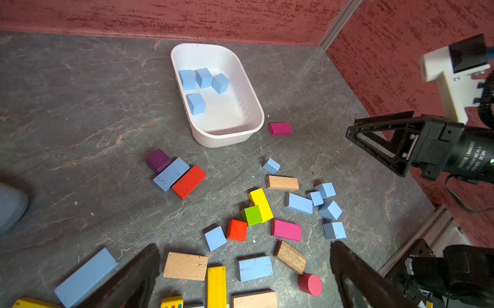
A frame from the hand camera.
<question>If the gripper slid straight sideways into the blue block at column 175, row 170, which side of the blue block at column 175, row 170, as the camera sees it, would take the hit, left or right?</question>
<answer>Right</answer>
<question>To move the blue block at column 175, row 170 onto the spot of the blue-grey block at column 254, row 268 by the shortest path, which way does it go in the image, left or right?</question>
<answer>Right</answer>
